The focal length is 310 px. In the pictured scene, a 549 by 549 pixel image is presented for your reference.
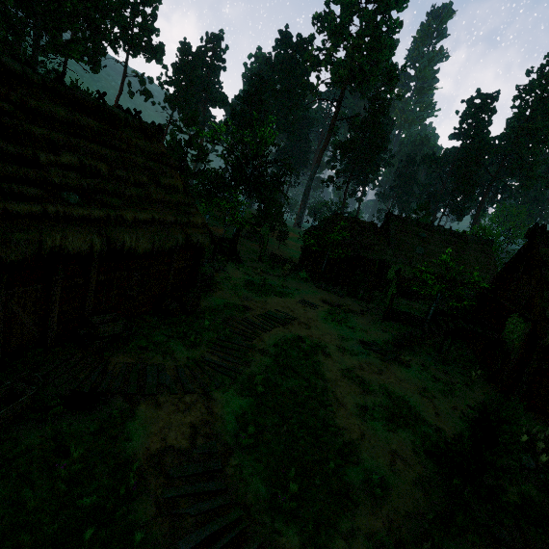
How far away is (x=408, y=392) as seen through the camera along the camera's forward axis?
12.9 m

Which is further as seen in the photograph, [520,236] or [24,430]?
[520,236]

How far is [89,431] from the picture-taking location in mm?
6777

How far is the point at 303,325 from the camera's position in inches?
653

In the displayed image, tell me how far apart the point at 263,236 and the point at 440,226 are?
2079cm

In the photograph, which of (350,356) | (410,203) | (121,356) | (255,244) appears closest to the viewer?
(121,356)

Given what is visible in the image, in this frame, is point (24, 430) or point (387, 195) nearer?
point (24, 430)

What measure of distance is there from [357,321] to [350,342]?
3809mm

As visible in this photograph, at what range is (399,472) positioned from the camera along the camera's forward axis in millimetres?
8781

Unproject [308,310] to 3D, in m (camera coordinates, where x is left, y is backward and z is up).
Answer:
(-2.08, -18.82, -2.23)

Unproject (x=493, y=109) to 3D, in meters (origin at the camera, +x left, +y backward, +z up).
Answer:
(-43.80, -61.78, 32.96)

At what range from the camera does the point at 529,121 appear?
58.7 m

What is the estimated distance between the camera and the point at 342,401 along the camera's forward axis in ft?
35.9

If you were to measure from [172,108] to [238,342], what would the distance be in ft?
191

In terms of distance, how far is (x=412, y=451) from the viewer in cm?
972

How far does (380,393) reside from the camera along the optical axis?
480 inches

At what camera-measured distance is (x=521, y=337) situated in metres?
14.4

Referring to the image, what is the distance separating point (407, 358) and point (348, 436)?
6957 mm

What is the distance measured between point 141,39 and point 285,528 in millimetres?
56995

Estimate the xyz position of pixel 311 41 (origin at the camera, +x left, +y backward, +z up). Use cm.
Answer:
(-745, -6227, 4677)

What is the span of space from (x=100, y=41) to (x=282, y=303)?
50.9 metres

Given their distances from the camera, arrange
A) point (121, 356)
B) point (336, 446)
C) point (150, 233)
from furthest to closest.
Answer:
point (150, 233)
point (121, 356)
point (336, 446)

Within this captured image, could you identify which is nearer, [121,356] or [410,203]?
[121,356]
